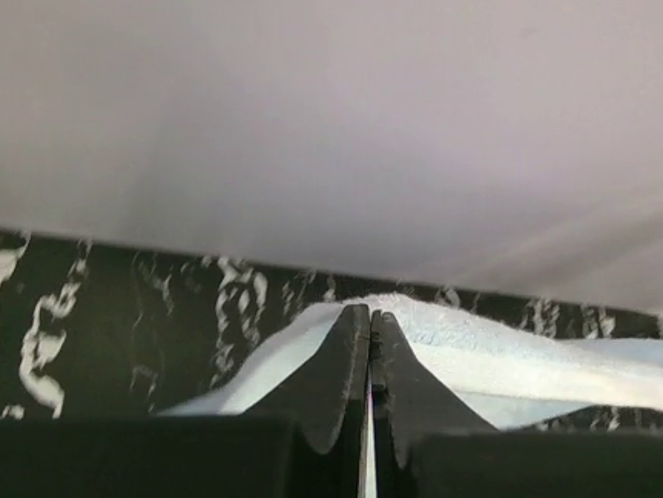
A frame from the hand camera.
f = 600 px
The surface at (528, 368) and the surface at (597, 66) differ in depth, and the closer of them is the surface at (528, 368).
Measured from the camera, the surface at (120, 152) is 342mm away.
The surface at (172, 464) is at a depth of 34mm.
